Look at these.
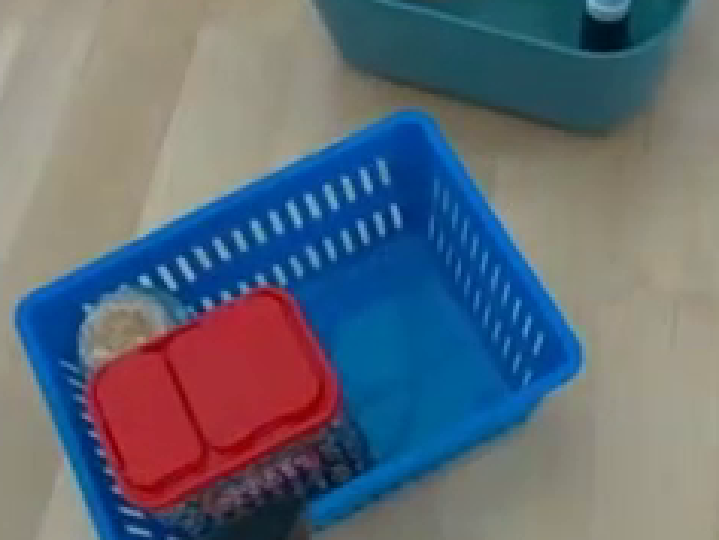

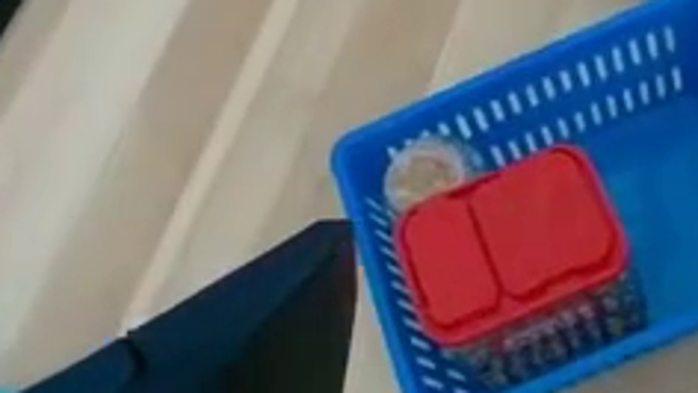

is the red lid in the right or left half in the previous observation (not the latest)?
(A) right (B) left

B

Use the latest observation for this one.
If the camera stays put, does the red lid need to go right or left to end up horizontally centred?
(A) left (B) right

A

